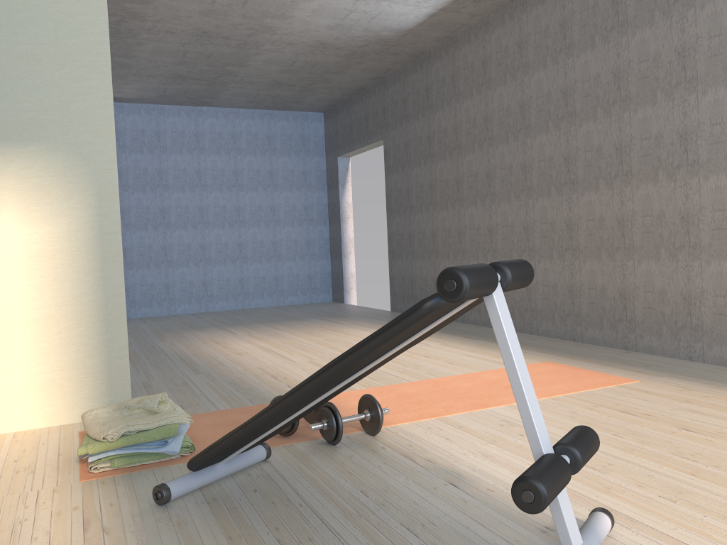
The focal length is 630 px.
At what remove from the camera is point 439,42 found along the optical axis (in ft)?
20.4

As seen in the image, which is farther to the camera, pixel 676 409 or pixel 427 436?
pixel 676 409

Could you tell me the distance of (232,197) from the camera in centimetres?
865

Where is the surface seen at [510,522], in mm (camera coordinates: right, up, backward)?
(417, -711, -1789)

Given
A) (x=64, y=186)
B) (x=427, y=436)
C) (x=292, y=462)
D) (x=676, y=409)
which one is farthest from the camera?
(x=64, y=186)

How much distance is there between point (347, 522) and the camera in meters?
1.84

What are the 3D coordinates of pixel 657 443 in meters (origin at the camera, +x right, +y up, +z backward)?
(1.12, -0.65, -2.40)

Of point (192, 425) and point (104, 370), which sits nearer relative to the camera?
point (192, 425)

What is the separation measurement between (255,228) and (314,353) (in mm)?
4351

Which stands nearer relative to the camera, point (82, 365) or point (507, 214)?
point (82, 365)

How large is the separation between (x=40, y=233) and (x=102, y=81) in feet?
2.63

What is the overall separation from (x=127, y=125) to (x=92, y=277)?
18.3 ft

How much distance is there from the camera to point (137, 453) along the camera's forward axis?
2403 mm

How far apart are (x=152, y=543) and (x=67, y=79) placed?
2.28m

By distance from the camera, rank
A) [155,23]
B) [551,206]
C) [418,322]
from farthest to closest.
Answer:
[155,23]
[551,206]
[418,322]

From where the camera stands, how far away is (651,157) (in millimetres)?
4065

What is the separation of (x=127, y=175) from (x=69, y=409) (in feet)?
18.4

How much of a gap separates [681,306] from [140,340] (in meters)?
4.58

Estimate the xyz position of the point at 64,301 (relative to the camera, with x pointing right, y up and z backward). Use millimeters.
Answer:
(-1449, -143, -3056)

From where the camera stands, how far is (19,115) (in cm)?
296

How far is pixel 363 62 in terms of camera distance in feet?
22.2

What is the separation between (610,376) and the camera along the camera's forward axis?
356 centimetres

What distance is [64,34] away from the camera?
303 centimetres
